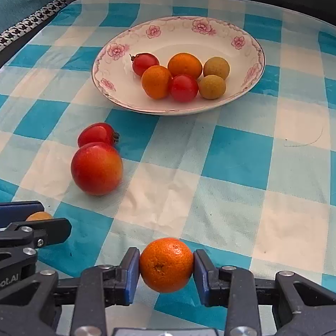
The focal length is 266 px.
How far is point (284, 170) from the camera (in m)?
0.206
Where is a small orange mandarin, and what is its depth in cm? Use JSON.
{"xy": [166, 264], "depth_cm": 12.7}
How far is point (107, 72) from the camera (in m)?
0.264
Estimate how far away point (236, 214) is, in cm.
19.7
